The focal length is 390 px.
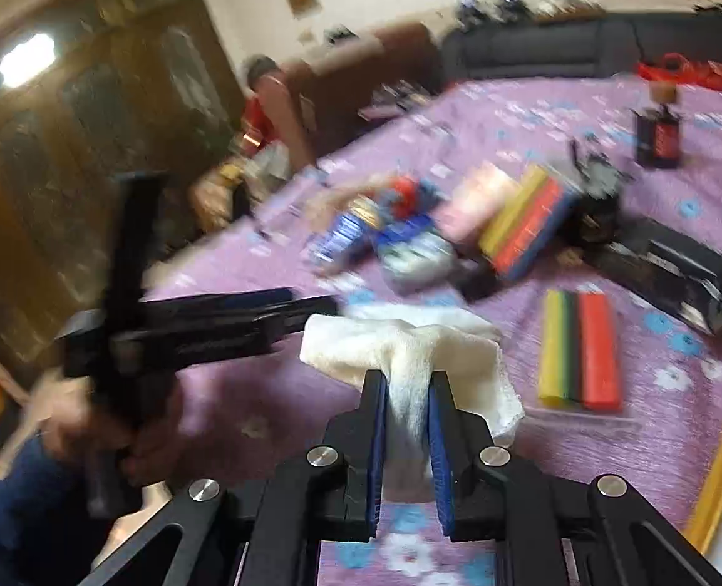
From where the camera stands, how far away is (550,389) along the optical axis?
18.0cm

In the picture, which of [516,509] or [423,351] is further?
[423,351]

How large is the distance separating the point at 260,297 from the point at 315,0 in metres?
2.623

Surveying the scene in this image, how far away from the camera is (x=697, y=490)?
0.362 feet

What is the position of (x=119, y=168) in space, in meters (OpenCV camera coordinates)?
(-2.001, -0.983, 2.575)

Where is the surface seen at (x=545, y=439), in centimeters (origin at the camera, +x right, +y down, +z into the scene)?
(9.4, 7.8, 17.4)

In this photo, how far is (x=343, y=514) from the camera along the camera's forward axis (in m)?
0.070

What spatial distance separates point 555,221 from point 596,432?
147 millimetres

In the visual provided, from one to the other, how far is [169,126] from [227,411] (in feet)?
10.850

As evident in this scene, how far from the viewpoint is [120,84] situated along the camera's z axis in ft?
7.720

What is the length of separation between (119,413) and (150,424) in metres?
0.021

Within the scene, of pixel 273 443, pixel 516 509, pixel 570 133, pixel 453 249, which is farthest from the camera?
pixel 570 133

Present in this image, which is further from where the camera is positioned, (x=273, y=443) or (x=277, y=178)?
(x=277, y=178)

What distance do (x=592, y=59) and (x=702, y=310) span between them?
1.468 m

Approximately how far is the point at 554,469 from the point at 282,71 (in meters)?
1.600

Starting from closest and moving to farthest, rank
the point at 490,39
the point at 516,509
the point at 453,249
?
the point at 516,509, the point at 453,249, the point at 490,39

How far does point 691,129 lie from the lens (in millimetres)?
336

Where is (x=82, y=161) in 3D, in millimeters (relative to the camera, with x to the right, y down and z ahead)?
(-2231, -997, 2326)

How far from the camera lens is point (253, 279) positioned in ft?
1.372

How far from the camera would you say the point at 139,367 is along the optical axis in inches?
6.50

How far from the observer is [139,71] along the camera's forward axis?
7.959 ft

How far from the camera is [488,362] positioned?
0.427ft

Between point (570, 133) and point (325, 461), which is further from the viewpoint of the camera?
point (570, 133)
